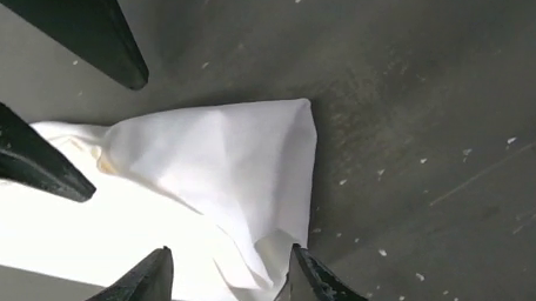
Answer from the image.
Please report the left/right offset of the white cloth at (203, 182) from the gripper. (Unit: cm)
left by 1
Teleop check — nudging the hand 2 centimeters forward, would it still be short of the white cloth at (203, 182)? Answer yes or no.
Yes
